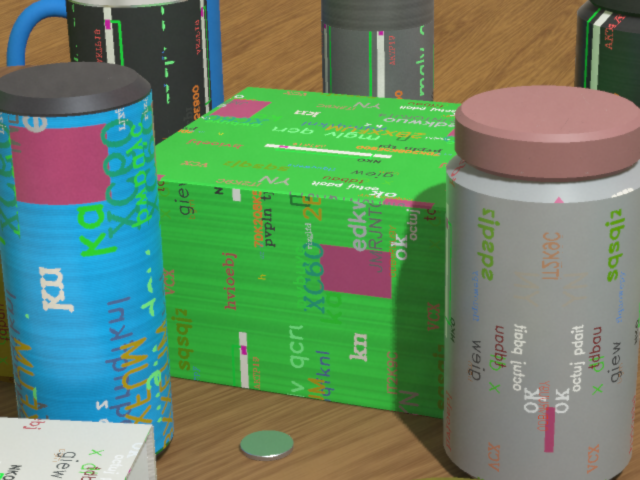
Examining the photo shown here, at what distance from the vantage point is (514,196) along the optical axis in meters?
0.434

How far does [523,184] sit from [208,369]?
6.75 inches

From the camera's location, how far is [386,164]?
1.779 feet

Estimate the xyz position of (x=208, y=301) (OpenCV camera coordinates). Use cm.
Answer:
(-4.2, 2.3, 54.3)

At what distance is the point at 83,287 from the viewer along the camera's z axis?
0.461 meters

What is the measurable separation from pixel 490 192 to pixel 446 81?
2965 mm

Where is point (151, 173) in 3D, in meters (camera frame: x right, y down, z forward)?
(-0.055, -0.022, 0.468)

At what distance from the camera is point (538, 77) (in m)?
3.388

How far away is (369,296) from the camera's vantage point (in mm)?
518

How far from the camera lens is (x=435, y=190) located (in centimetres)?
51.3

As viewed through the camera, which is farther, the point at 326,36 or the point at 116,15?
the point at 326,36

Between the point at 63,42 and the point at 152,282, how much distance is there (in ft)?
11.312

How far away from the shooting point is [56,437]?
0.453 m

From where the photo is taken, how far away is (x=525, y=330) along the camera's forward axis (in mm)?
447

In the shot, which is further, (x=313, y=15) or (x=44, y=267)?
(x=313, y=15)

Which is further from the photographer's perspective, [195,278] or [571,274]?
[195,278]

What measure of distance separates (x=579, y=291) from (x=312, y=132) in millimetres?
174
